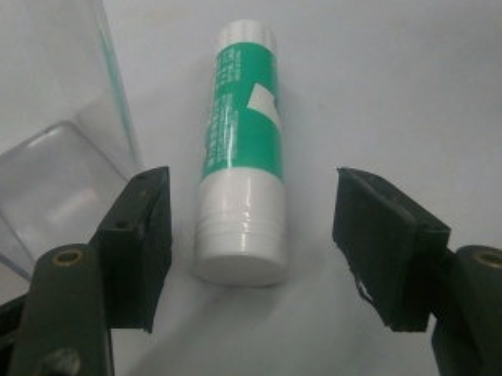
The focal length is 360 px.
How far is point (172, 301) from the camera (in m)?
0.105
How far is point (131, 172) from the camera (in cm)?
12.7
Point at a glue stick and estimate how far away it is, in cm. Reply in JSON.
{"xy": [239, 254], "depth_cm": 8.7}
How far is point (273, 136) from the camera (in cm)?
11.0
